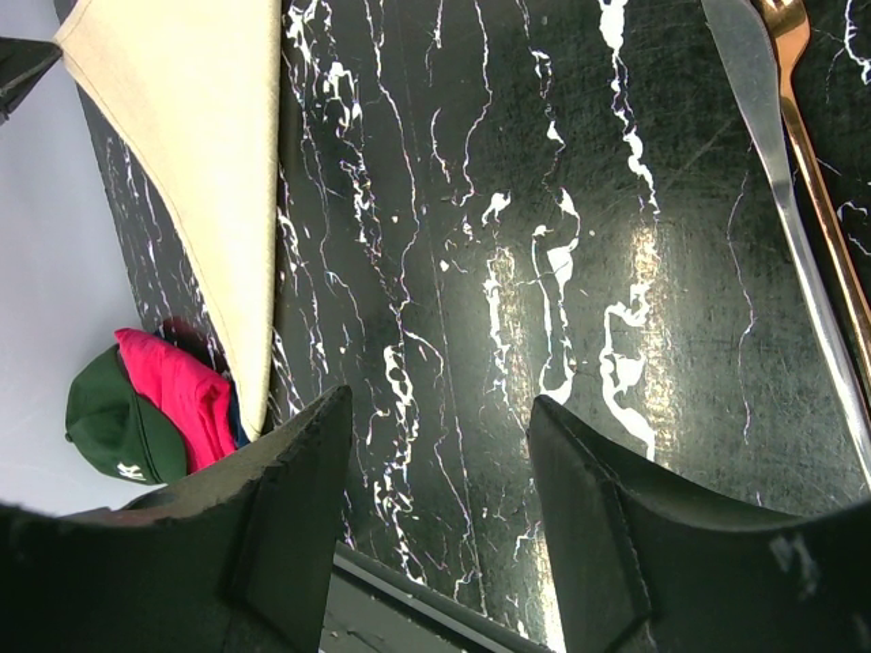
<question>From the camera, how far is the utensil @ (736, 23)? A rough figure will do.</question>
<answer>Around 0.19 m</answer>
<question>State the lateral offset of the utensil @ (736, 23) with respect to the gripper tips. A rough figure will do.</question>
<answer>Right by 0.11 m</answer>
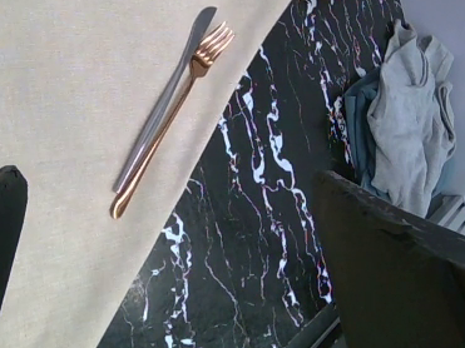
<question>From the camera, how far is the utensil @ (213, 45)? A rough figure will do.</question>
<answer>Around 0.46 m</answer>
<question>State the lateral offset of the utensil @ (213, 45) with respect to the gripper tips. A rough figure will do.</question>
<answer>Right by 0.03 m</answer>
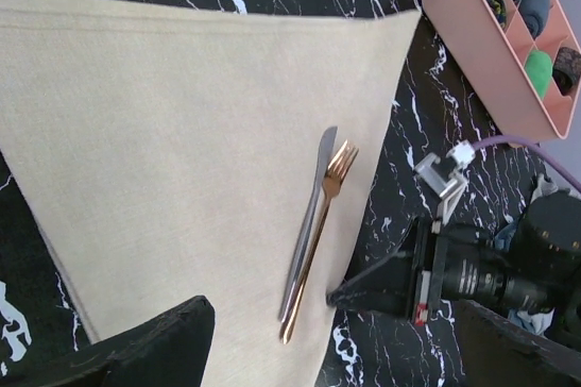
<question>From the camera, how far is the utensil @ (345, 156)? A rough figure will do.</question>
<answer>Around 0.45 m</answer>
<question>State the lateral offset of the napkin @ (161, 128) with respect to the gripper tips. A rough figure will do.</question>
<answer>Left by 0.14 m</answer>
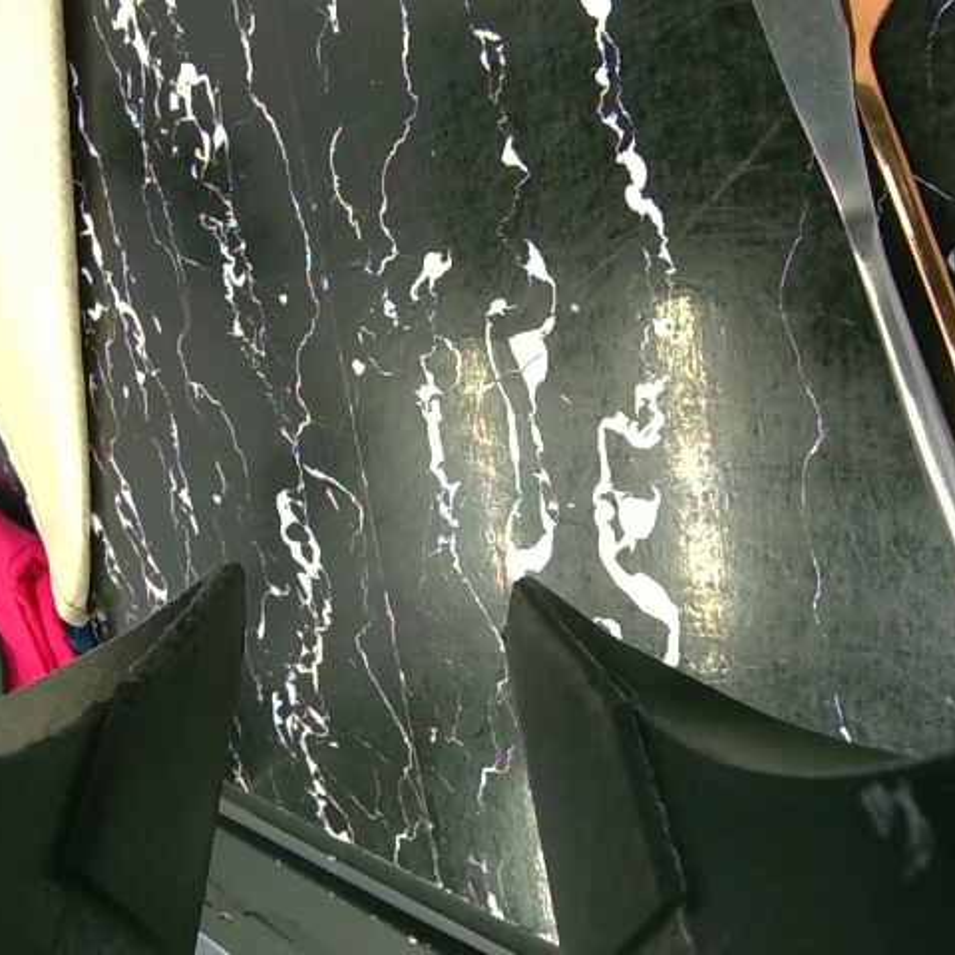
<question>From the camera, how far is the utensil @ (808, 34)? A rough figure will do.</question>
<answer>Around 0.18 m</answer>
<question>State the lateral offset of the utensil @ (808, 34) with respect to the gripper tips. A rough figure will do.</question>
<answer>Right by 0.10 m</answer>
